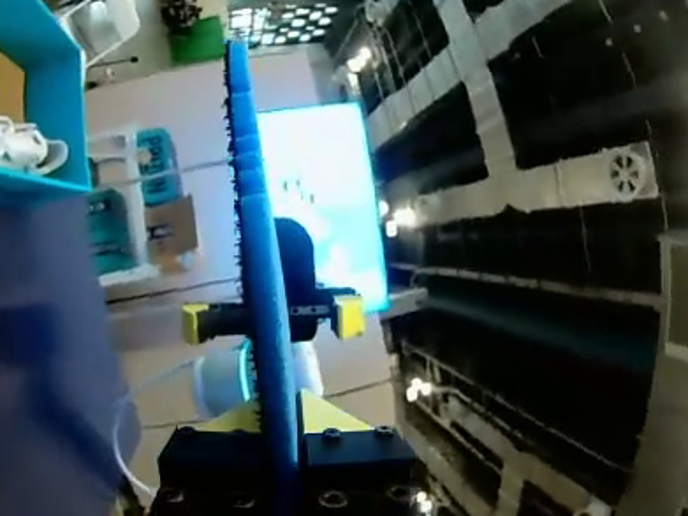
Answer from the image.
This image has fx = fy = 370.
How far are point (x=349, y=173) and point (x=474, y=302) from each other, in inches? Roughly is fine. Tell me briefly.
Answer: The segment joining point (x=349, y=173) and point (x=474, y=302) has a length of 176 inches.
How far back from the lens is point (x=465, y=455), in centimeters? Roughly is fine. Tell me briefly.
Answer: The estimated depth of point (x=465, y=455) from the camera is 587 centimeters.
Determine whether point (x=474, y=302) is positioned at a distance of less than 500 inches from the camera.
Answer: yes
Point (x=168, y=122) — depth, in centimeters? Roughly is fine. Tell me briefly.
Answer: In this image, the depth of point (x=168, y=122) is roughly 209 centimeters.
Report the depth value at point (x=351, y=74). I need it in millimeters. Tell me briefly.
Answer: Looking through the camera, point (x=351, y=74) is about 7311 millimeters away.
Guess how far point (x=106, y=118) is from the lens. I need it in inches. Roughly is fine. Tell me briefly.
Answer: The depth of point (x=106, y=118) is 79 inches.
